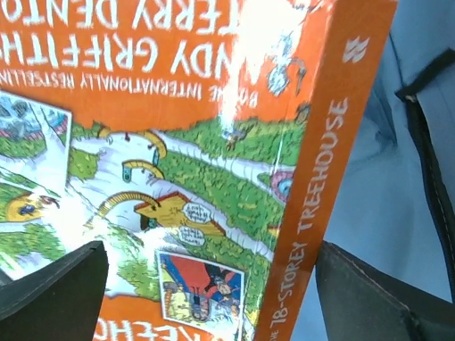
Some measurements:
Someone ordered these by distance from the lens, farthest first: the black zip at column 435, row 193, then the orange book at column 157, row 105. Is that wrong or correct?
correct
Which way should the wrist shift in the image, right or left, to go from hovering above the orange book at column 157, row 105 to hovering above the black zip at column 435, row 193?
right
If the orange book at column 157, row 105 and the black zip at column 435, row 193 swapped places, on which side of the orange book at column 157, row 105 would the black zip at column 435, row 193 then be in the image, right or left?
left
